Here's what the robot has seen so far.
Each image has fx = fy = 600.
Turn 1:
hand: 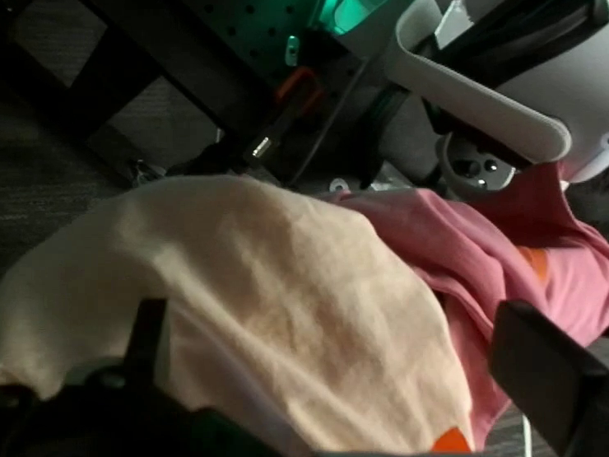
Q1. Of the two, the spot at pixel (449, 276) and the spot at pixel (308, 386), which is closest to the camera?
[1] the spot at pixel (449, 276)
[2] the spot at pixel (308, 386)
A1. 2

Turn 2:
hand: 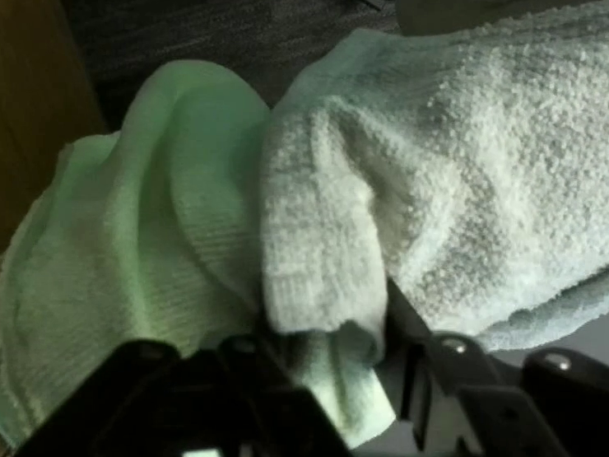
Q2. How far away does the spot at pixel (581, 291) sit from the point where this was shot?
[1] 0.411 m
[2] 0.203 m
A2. 2

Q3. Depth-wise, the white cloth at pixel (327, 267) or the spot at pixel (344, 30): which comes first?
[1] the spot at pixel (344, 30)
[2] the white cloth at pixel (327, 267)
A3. 2

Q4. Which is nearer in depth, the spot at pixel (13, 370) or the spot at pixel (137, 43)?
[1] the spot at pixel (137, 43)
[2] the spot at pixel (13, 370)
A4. 2

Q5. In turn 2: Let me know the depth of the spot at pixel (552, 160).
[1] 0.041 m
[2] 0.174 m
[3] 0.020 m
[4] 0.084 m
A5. 2

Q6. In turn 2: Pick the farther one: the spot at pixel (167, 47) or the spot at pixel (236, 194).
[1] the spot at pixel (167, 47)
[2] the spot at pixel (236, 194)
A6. 1

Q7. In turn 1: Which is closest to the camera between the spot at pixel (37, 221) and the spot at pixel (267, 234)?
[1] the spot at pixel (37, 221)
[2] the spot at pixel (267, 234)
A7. 2

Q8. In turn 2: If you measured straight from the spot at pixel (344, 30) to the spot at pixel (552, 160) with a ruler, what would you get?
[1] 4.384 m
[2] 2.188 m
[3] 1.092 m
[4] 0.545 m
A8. 3

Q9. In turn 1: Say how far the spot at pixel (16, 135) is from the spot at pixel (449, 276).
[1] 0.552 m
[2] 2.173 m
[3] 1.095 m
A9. 3

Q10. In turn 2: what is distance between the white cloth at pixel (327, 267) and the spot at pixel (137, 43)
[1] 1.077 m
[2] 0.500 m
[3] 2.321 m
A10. 1

